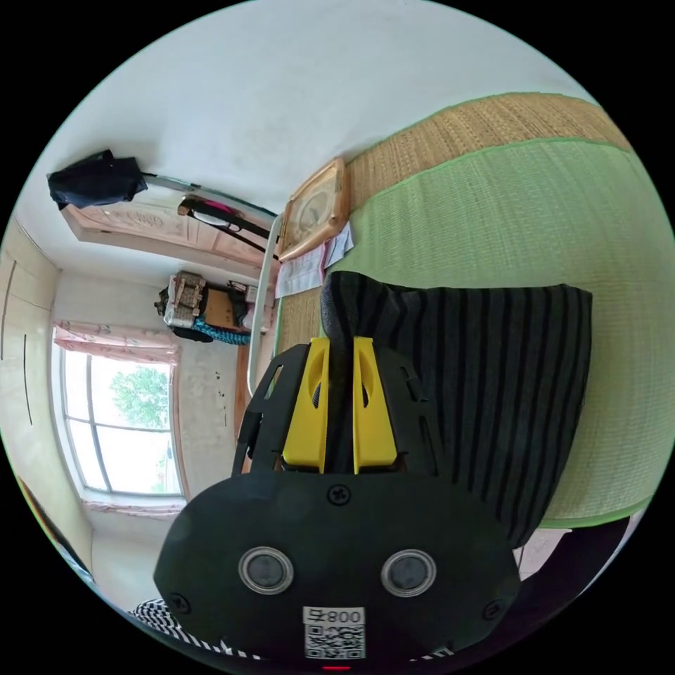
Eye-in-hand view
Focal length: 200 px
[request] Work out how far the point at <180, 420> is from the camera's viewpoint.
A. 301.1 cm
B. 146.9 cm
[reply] A.
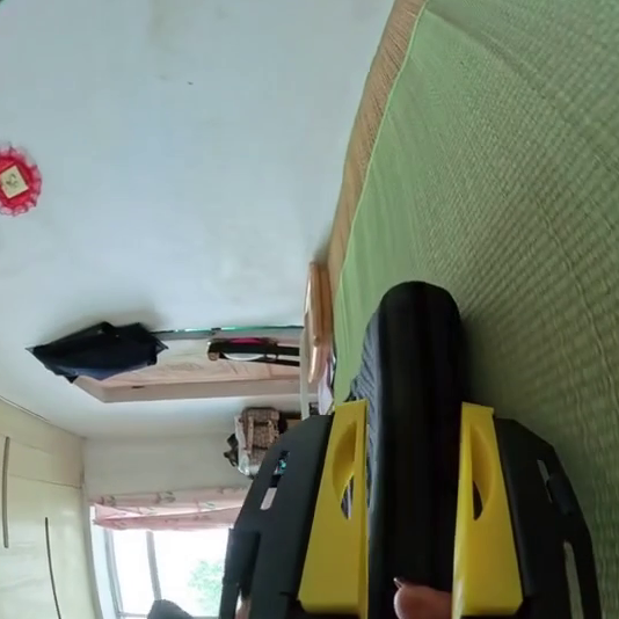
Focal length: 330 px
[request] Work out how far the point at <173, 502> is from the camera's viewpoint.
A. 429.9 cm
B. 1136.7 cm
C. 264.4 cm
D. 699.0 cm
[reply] A.
